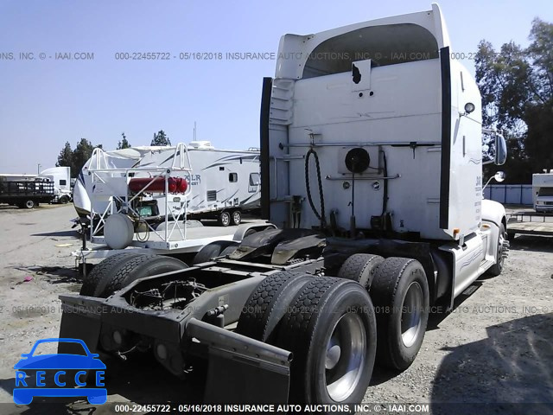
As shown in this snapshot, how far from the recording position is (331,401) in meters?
3.20

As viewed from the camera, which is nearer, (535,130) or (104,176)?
(104,176)

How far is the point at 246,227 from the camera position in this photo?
611cm

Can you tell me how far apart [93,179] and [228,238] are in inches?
153

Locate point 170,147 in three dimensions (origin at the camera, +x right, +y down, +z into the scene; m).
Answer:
(-4.16, -2.36, 17.42)

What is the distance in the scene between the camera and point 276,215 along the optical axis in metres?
6.75

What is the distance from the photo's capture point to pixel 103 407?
3648 millimetres

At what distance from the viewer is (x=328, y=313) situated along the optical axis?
10.4 feet

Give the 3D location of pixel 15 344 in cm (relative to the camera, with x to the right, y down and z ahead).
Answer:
(-303, 159, 515)

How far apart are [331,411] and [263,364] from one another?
789 mm

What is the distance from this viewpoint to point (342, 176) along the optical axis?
6289mm

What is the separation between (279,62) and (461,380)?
477cm

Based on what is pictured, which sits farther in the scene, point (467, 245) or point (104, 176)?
point (104, 176)

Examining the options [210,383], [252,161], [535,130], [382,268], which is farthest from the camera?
[535,130]

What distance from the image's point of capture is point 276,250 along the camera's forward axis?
4.76 metres

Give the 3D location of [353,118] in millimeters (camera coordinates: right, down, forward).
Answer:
(1075, -1232, 6172)

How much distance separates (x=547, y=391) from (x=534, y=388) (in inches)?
4.0

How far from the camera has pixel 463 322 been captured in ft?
19.5

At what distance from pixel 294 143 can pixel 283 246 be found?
7.81 feet

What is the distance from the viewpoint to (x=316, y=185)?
658 centimetres

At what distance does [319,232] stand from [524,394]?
9.52 ft

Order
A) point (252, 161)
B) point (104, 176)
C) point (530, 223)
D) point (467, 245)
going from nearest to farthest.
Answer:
1. point (467, 245)
2. point (104, 176)
3. point (530, 223)
4. point (252, 161)

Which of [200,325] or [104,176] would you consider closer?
[200,325]
